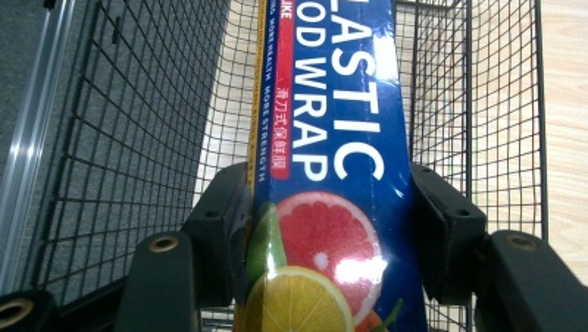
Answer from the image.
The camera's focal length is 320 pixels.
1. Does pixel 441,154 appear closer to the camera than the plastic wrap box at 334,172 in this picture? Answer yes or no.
no
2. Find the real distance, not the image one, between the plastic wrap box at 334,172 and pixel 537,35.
25.5 centimetres
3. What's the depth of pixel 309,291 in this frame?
7.3 centimetres
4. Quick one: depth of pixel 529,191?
34.1 centimetres
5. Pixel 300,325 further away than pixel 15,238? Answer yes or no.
no
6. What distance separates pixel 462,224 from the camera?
7.0 centimetres
